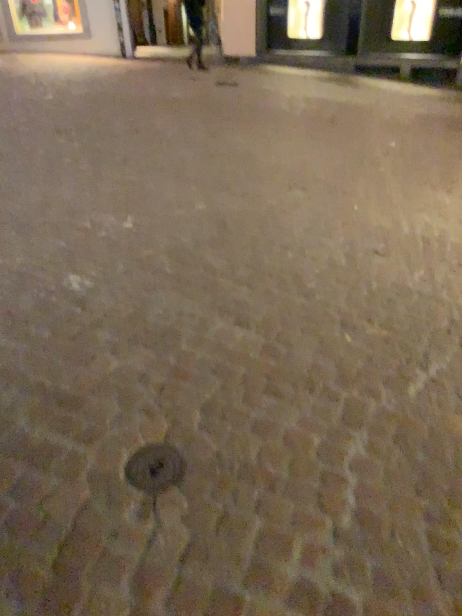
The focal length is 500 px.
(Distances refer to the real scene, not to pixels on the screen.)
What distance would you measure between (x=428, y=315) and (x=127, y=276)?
157 centimetres

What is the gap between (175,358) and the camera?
209cm

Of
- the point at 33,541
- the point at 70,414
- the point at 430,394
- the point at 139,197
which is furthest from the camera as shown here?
the point at 139,197

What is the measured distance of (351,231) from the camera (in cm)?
354

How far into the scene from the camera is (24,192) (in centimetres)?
382

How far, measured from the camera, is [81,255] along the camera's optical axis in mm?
2912

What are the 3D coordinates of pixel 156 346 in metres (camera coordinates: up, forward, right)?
(-0.19, 2.15, -0.31)

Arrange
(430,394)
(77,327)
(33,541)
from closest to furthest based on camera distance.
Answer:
1. (33,541)
2. (430,394)
3. (77,327)

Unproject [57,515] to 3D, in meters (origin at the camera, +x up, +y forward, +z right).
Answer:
(-0.60, 1.42, -0.48)

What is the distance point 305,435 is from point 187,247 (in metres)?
1.64

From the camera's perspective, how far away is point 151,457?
5.33ft

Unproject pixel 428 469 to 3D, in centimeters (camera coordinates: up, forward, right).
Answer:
(-55, 164, 65)

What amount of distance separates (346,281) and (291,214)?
3.63 feet

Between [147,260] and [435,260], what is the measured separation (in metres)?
1.81

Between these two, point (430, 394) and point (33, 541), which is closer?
point (33, 541)

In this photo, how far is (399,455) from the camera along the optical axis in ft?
5.53

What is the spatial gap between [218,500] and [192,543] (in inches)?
6.3

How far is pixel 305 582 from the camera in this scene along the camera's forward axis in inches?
50.2

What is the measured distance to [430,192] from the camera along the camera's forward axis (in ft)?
14.8

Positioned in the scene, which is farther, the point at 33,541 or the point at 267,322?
the point at 267,322

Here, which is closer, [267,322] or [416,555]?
[416,555]

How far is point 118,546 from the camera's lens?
1.34m

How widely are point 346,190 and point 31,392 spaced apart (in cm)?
336
